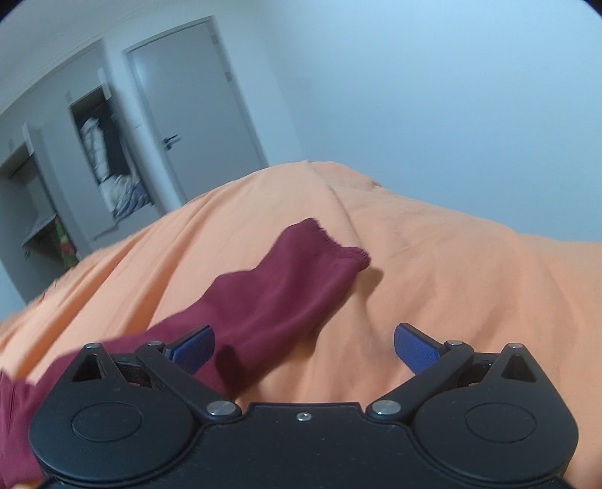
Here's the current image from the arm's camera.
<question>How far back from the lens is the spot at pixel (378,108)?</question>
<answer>roughly 133.4 cm</answer>
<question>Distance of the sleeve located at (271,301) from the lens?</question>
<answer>roughly 17.2 cm</answer>
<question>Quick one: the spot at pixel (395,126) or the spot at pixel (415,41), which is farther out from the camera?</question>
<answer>the spot at pixel (395,126)</answer>
